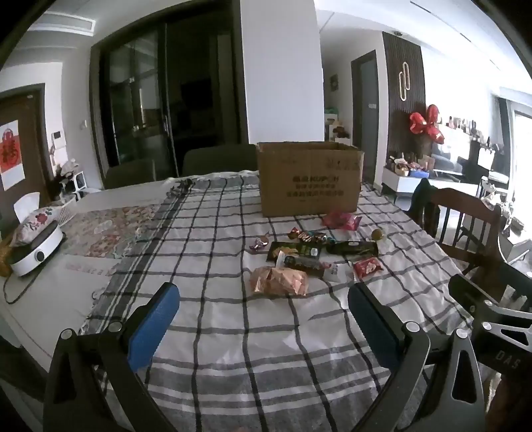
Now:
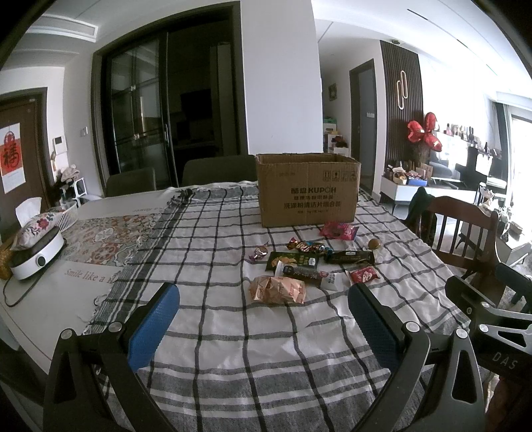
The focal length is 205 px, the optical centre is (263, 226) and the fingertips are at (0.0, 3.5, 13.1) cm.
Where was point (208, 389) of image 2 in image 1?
[207, 385]
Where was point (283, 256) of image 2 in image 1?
[285, 246]
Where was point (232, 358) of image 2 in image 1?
[232, 352]
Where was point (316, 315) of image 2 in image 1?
[318, 307]
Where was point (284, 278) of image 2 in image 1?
[285, 269]
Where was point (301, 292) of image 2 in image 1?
[303, 284]
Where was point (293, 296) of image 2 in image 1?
[294, 288]
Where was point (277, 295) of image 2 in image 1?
[278, 287]
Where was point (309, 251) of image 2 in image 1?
[311, 241]
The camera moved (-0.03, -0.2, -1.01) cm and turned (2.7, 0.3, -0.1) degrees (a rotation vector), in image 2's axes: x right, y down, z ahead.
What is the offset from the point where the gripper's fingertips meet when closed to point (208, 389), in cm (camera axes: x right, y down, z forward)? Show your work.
Match in image 1: (207, 385)
Lens distortion: too large to triangulate
Estimated depth ≈ 16.0 cm
Right of the camera ≈ -5.8 cm
Down from the camera ≈ 17.3 cm
Offset = (right, down, depth) - fingertips = (-5.8, 17.3, 16.0) - (0.0, 3.5, 13.1) = (-5.8, 13.8, 2.9) cm
Would the fingertips close on that exact spot? no
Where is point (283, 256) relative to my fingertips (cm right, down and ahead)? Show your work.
Match in image 1: (285, 246)
Lens distortion: small
Without the rotation = (285, 246) rotated by (-2.7, -0.3, 0.1) degrees = (284, 256)
Shift in x = 284 - 283 = 1 px, too small to triangulate
Estimated depth ≈ 35.7 cm
Right of the camera = (x - centre x) * depth / focal length = (283 - 263) * 35.7 / 205 = 3.5 cm
Down from the camera = (y - centre y) * depth / focal length = (256 - 226) * 35.7 / 205 = 5.2 cm
Offset = (right, down, depth) - fingertips = (3.5, 5.2, 35.7) - (0.0, 3.5, 13.1) = (3.5, 1.7, 22.6) cm
Would the fingertips close on that exact spot? no
